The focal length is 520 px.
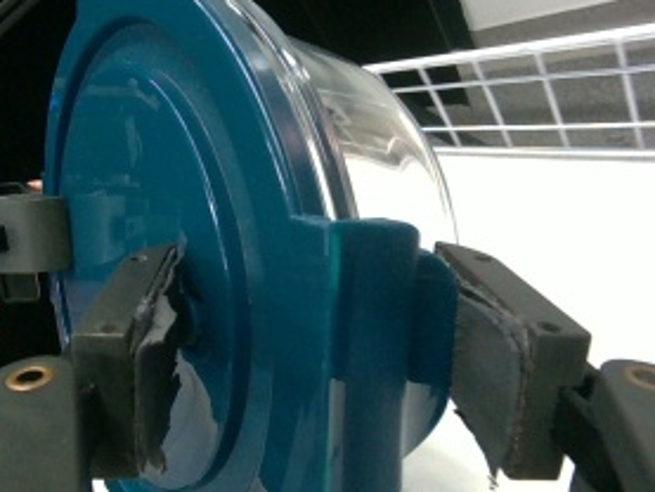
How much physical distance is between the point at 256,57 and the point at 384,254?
0.037 m

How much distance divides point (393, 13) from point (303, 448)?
5.470 feet

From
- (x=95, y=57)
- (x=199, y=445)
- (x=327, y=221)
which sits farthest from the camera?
(x=95, y=57)

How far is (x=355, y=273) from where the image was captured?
0.068 metres

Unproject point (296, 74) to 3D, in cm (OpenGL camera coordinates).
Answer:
(-0.5, 2.8, -8.5)

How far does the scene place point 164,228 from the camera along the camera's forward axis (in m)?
0.102

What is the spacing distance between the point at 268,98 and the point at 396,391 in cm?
4.7

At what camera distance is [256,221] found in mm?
78

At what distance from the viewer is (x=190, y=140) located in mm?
89

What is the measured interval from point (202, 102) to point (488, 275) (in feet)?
0.185

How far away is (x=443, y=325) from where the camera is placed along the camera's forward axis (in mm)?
84

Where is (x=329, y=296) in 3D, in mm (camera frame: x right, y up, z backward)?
(0, -7, -67)

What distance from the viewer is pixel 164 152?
100 millimetres

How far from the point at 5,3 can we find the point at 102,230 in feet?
3.544

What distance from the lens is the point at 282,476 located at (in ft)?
0.263

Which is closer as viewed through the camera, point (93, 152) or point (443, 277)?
point (443, 277)

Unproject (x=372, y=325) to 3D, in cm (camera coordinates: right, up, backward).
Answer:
(0.6, -1.1, -7.2)

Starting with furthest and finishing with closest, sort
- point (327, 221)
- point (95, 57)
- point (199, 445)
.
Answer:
1. point (95, 57)
2. point (199, 445)
3. point (327, 221)

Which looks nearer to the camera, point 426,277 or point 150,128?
point 426,277

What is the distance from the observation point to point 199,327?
92mm

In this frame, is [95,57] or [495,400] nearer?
[495,400]

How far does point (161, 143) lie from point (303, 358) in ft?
0.178

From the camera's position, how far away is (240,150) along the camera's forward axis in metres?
0.080
